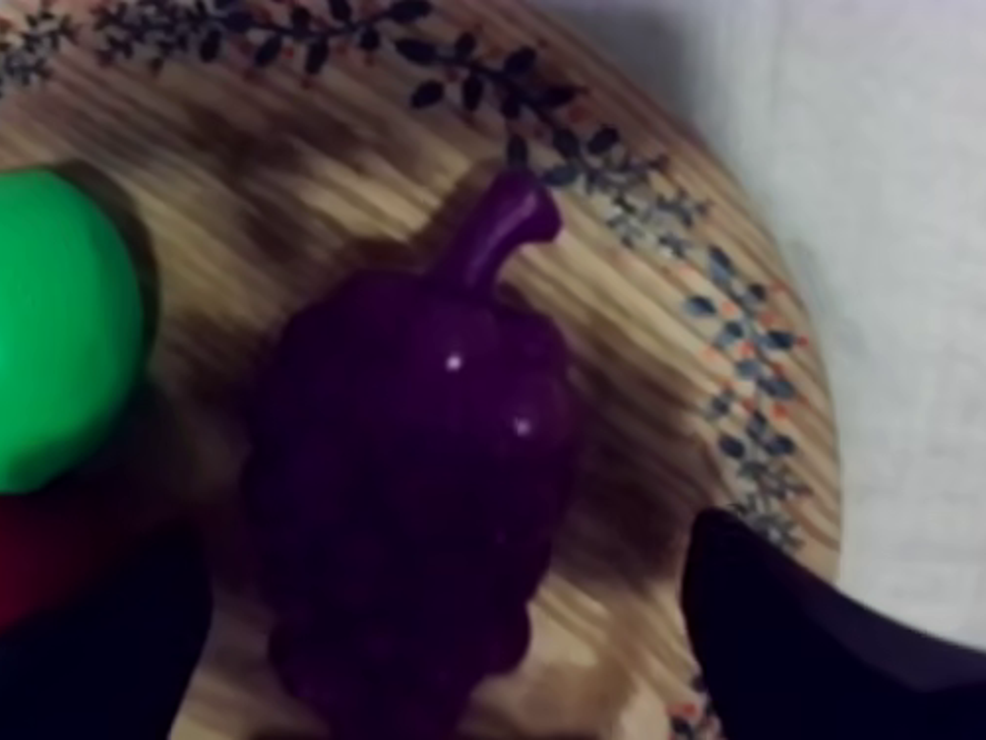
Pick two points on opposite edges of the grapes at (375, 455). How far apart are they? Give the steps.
Actual size ≈ 5.8 cm
Endpoints: (248, 455), (577, 455)
Size in pixels = 577 − 248 = 329 px
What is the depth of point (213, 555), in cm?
17.1
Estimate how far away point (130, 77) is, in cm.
14.8
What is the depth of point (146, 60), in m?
0.148
